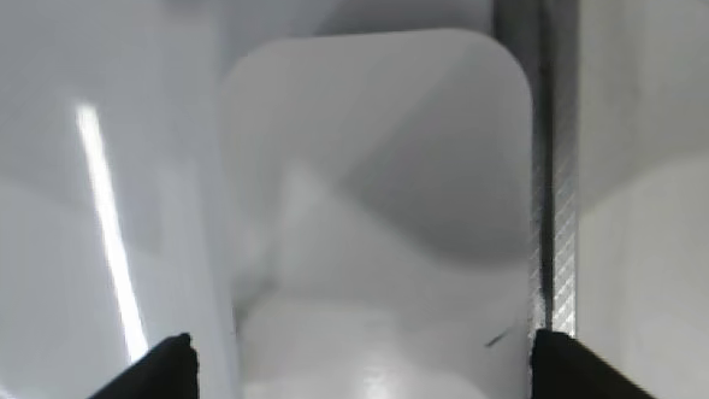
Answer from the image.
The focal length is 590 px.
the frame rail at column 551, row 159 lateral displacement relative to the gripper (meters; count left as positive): -0.05
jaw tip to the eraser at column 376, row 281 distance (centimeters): 2
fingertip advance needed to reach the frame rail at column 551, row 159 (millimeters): 36
